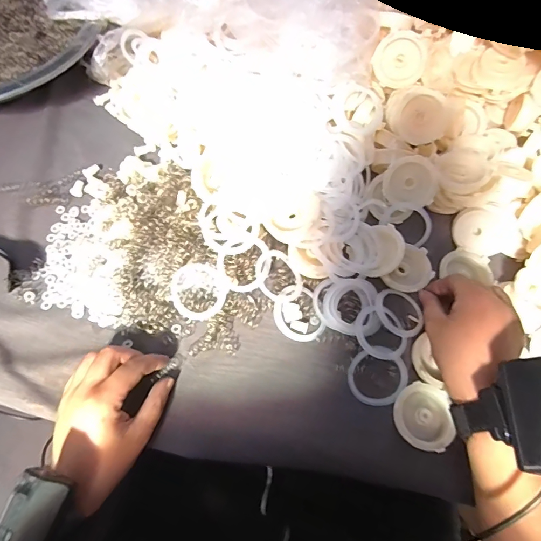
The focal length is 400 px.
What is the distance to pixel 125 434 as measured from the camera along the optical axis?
1.010ft

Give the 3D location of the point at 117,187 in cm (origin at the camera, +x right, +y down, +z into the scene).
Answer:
(-16.4, -8.9, 42.9)

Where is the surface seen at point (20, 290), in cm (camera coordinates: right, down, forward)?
(-24.0, 1.9, 38.4)

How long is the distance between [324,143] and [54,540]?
390 millimetres

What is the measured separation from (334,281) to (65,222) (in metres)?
0.286

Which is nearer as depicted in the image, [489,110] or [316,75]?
[316,75]

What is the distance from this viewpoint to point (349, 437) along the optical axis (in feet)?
1.174

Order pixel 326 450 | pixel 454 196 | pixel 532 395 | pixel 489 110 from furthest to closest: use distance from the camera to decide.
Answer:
pixel 489 110, pixel 454 196, pixel 326 450, pixel 532 395

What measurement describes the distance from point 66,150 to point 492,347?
47.6 centimetres

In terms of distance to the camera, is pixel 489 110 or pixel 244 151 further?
pixel 489 110

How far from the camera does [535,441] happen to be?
0.249m

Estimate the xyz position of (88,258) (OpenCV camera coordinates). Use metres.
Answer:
(-0.182, -0.012, 0.400)

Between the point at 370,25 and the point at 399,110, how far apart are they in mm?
101

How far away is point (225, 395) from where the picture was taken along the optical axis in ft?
1.155

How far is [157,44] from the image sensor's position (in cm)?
44.4

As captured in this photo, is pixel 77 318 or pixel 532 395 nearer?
pixel 532 395

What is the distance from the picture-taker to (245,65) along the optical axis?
1.432 ft

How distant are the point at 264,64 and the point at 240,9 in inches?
2.21

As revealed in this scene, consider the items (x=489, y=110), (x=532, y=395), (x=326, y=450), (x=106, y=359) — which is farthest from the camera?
(x=489, y=110)

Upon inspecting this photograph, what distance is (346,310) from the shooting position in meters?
0.390

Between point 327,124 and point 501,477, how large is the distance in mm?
343

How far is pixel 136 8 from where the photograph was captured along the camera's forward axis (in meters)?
0.455

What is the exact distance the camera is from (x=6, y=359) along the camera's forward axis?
1.169 feet
